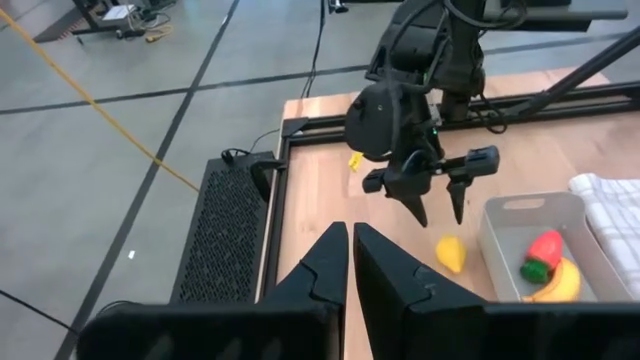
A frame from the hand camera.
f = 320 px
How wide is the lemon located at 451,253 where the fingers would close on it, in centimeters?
approx. 4.3 centimeters
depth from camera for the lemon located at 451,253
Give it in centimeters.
approx. 47.5 centimeters
